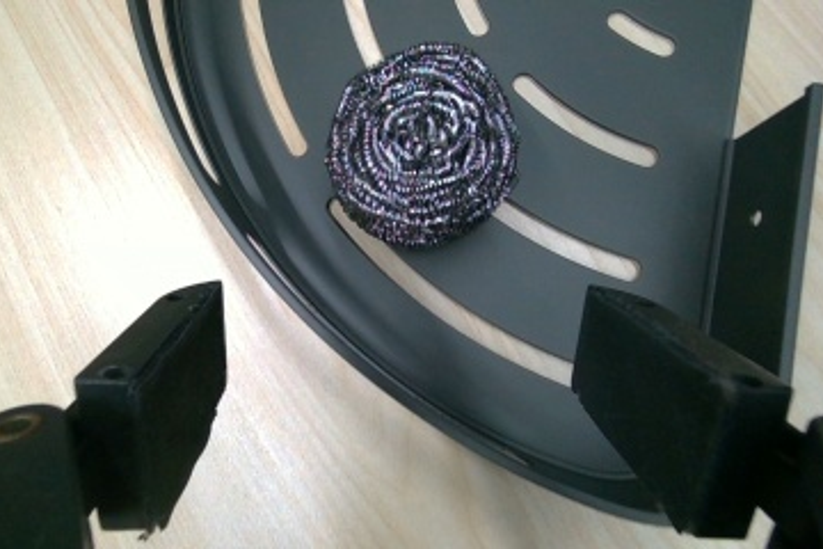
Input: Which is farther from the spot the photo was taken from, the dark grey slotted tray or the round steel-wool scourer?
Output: the dark grey slotted tray
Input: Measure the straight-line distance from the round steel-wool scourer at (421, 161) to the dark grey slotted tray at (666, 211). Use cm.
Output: 9.4 cm
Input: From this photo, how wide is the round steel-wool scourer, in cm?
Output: 5.5 cm
